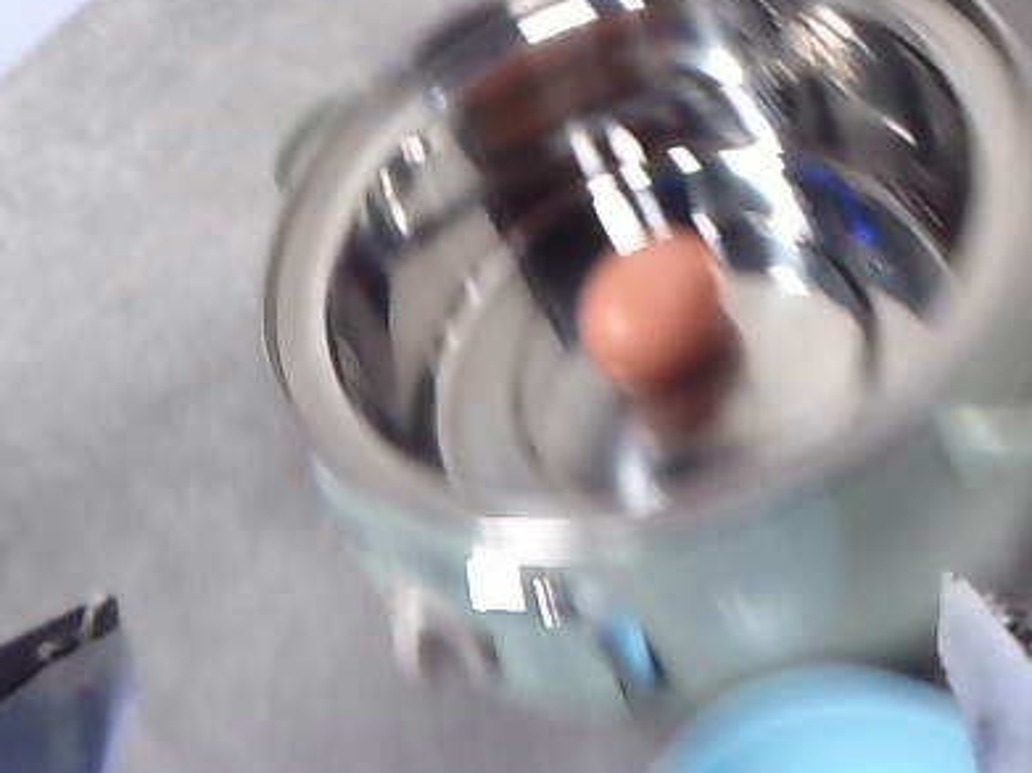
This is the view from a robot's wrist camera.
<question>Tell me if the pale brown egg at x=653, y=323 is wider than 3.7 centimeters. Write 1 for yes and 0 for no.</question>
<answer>1</answer>
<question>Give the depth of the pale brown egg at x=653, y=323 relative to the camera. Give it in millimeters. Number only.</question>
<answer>385</answer>
